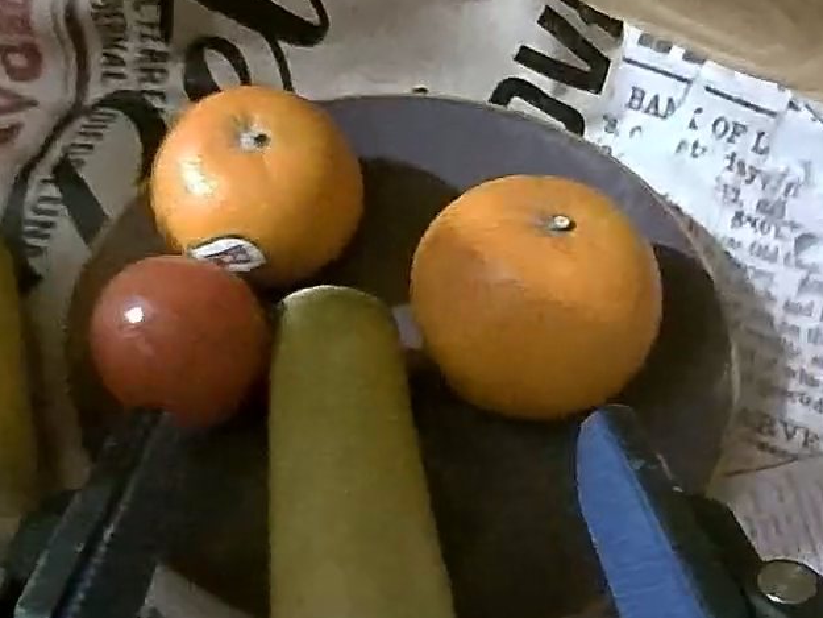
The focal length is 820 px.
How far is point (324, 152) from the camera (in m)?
0.231
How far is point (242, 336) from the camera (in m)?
0.202
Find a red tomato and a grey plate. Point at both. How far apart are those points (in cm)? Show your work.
Red tomato: pixel (182, 336), depth ~ 19.2 cm
Grey plate: pixel (518, 550), depth ~ 18.9 cm
Offset across the image ~ 9.8 cm
Depth offset = 19.2 - 18.9 = 0.3 cm
Total distance = sqrt(offset across the image**2 + depth offset**2) = sqrt(9.8**2 + 0.3**2) = 9.8 cm
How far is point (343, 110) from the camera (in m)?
0.291
